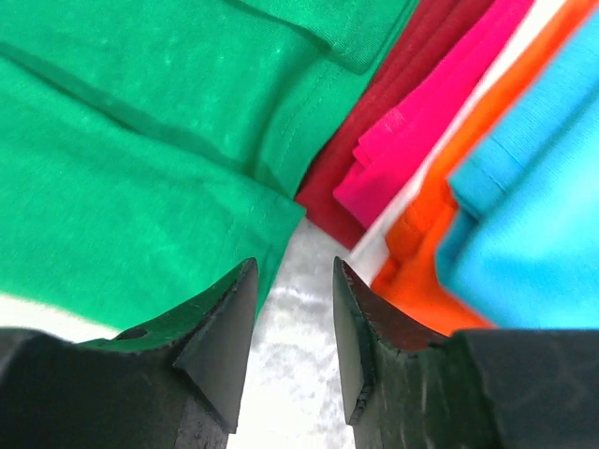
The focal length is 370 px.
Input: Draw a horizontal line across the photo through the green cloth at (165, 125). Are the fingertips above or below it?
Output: below
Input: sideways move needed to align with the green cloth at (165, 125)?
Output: 5.4 cm to the left
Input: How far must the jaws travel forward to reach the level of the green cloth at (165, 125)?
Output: 4.7 cm
